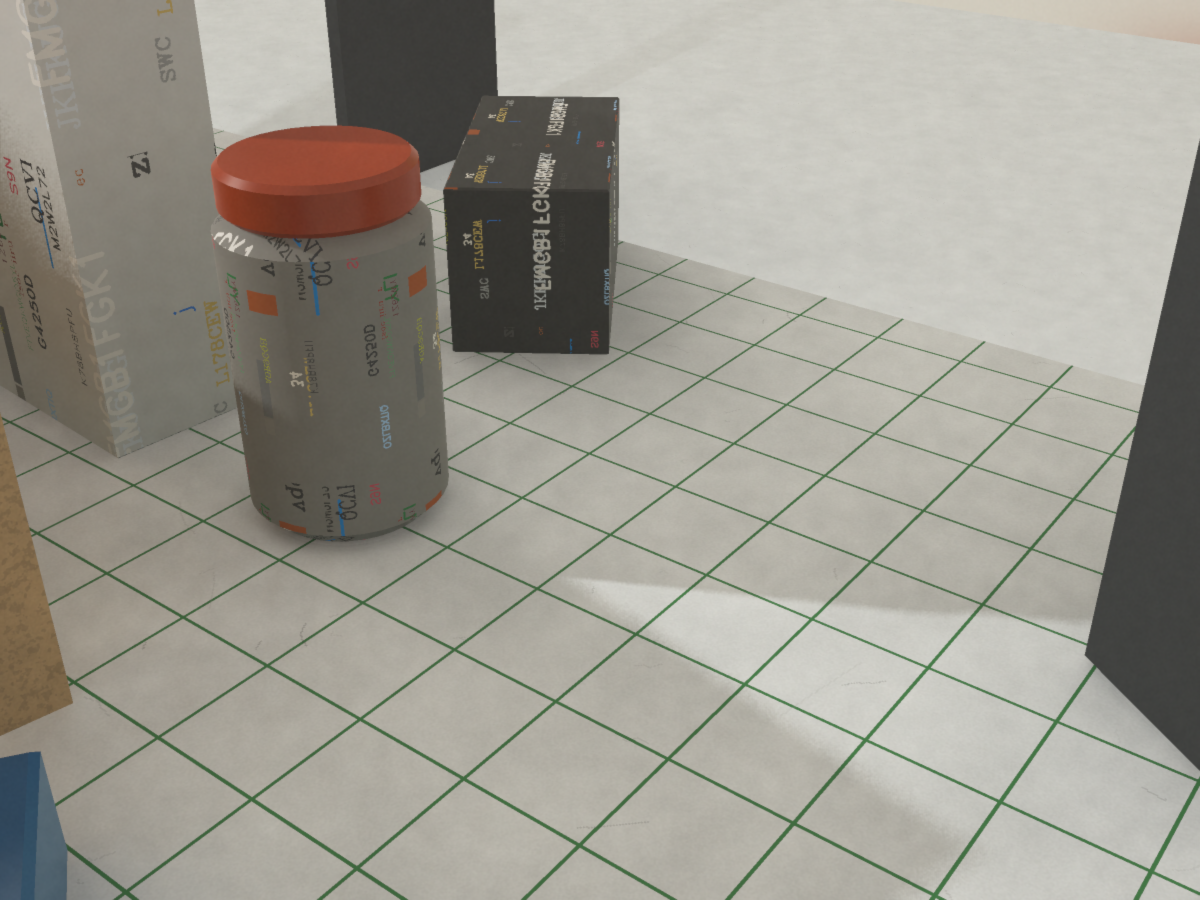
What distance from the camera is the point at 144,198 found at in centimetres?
44.2

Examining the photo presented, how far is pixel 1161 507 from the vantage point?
33.3 centimetres

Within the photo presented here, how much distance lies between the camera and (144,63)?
1.399ft

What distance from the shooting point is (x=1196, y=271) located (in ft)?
1.012

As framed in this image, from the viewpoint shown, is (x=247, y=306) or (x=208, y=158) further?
(x=208, y=158)

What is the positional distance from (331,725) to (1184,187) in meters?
3.071

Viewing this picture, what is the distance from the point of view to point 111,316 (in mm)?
448

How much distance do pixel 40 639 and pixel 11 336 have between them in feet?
0.598

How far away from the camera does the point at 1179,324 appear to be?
0.316 m

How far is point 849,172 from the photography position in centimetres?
311.8

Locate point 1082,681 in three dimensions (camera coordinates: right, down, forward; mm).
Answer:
(129, 62, 367)

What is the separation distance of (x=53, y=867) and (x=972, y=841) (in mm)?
204

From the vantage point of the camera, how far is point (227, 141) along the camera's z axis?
2.543 feet

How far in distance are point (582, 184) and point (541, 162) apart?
0.099 feet

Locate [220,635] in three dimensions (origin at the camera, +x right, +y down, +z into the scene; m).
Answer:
(-0.106, 0.052, 0.384)

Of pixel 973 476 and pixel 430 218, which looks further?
pixel 973 476

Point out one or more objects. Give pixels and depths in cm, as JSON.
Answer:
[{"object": "box", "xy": [534, 226], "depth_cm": 51.2}]

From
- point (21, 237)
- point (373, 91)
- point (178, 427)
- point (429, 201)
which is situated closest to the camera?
point (21, 237)
